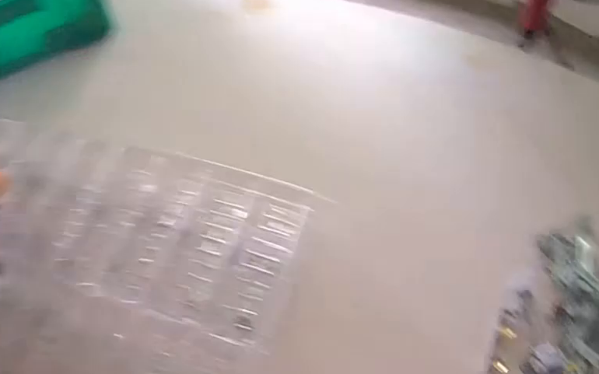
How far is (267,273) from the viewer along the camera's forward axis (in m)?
0.446

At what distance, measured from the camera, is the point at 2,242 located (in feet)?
1.492

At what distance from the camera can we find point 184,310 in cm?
41.8

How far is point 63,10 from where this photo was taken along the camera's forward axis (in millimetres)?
617

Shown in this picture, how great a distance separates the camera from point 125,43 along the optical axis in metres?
0.693

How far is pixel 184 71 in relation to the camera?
27.28 inches

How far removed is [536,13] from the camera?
3.148ft

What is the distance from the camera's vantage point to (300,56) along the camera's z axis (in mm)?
721

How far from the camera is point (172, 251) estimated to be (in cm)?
45.1
